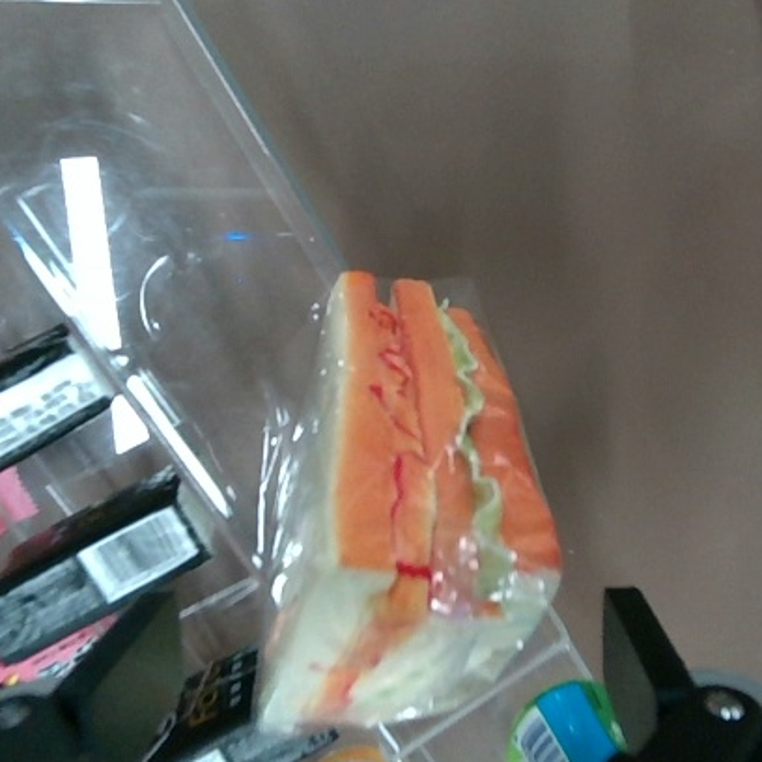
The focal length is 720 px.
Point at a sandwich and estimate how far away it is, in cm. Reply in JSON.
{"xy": [421, 561], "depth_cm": 13.5}
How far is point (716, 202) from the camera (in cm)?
40.8
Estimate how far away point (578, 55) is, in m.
0.37
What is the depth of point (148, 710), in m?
0.12
